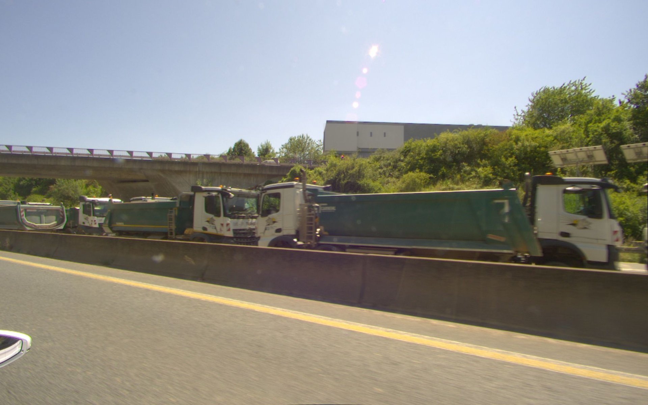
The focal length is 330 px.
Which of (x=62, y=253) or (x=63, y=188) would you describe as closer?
(x=62, y=253)

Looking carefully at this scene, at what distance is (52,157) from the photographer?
42013 mm

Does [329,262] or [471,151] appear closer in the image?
[329,262]

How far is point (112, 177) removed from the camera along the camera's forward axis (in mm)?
46131

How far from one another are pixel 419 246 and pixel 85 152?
4823cm

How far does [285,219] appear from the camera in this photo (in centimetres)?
1133

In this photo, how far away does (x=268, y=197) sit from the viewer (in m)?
11.8

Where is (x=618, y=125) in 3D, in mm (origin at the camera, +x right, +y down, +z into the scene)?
(24475, -6660, 27592)

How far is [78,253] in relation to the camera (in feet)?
35.9

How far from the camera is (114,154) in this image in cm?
4309

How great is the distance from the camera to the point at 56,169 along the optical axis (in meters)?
45.5

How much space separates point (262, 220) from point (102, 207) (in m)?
17.0

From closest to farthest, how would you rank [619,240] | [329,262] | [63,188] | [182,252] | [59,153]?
[329,262] → [182,252] → [619,240] → [59,153] → [63,188]

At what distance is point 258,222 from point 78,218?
769 inches

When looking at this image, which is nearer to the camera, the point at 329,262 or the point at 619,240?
the point at 329,262

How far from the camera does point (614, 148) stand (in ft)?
88.6

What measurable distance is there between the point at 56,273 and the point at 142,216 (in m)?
7.14

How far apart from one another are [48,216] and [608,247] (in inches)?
1169

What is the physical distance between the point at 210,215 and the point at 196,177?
3443 centimetres

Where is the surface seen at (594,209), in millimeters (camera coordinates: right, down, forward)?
(7408, 14, 9096)

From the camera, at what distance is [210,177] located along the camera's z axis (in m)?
44.8

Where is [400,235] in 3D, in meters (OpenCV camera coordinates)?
(2.14, 0.73, 9.31)

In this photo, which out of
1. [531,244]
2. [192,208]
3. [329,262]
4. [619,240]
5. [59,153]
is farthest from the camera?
[59,153]
